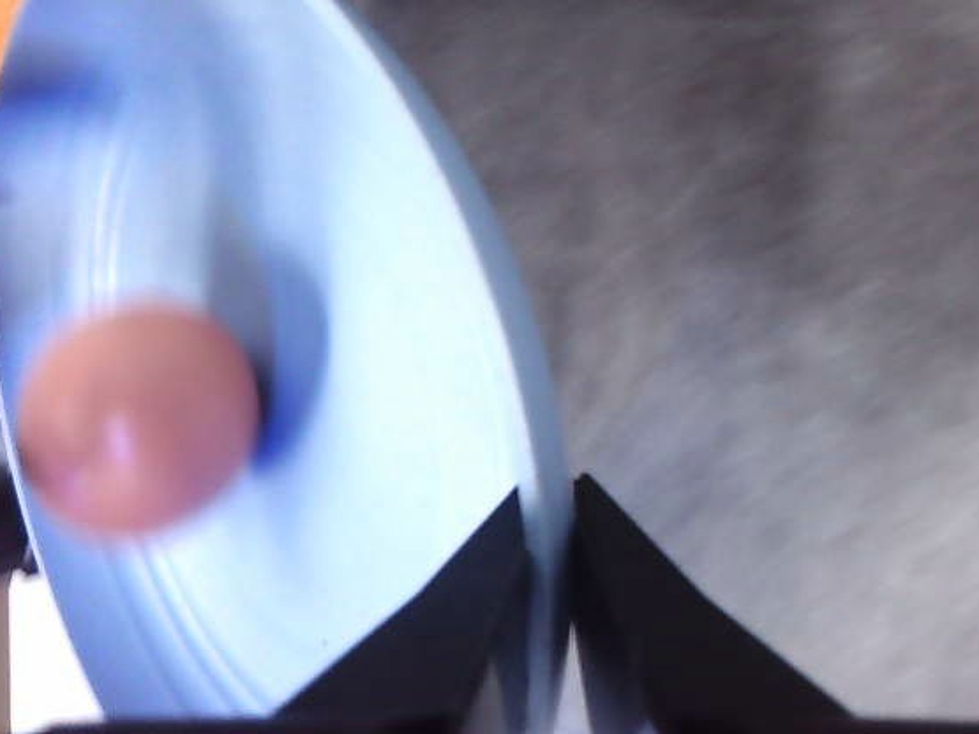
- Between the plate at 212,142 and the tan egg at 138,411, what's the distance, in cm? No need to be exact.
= 6
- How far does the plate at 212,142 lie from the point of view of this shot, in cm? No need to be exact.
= 17
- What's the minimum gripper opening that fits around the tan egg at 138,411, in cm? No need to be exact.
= 5
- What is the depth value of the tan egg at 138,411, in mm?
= 166
